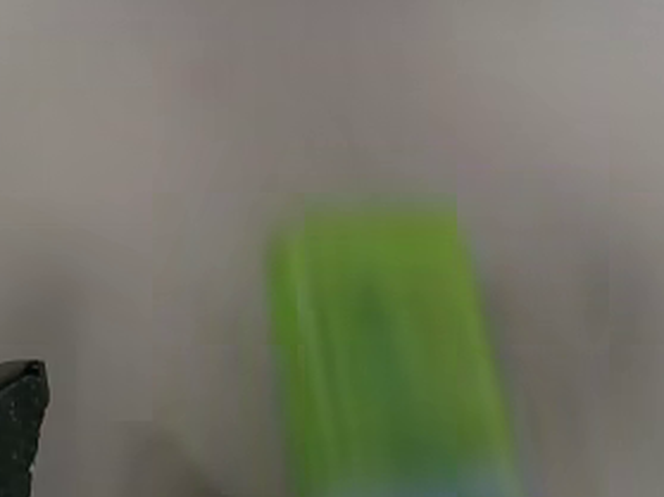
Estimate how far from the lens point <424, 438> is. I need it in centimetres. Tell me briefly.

10.3 cm from the camera.

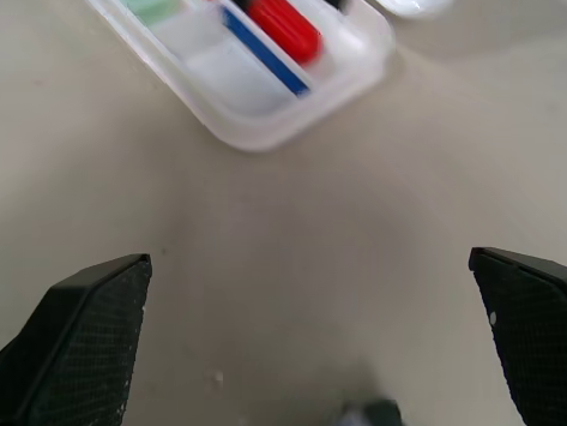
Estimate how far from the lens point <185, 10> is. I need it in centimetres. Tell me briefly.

21.8 cm from the camera.

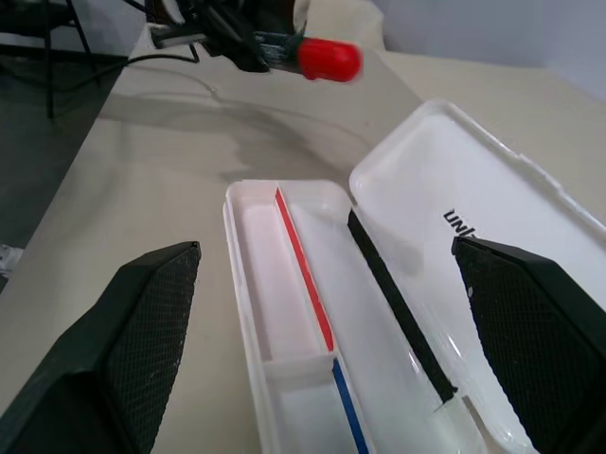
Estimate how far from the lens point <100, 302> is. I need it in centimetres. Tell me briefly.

6.6 cm from the camera.

